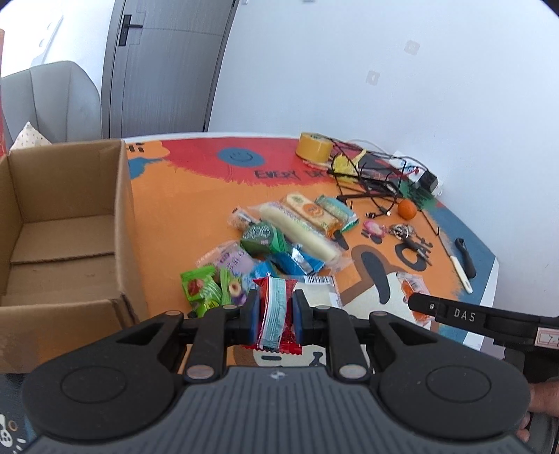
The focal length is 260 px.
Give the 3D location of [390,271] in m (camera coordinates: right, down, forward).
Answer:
(0.166, 0.053, 0.350)

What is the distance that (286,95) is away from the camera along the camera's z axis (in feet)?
3.882

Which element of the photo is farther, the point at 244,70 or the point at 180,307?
the point at 244,70

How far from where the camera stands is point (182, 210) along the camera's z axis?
32.8 centimetres

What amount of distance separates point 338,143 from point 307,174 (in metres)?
0.347

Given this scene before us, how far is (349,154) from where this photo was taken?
2.353 ft

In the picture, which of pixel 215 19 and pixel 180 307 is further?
pixel 215 19

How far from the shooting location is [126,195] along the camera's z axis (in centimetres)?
19.7

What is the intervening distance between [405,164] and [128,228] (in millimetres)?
693

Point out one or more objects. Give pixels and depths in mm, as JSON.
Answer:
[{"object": "cardboard box", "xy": [66, 224], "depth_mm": 236}, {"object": "red packet", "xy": [276, 311], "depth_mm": 129}]

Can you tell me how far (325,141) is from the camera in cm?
56.8

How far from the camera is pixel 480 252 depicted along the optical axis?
51.5 cm

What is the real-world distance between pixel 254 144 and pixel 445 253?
0.477 metres

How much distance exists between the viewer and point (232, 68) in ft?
5.044

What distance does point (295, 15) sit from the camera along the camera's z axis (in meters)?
0.980

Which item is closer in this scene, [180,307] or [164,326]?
[164,326]

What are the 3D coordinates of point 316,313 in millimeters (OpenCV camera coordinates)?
(17, 33, 106)

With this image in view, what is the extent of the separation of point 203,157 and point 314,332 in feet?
1.422
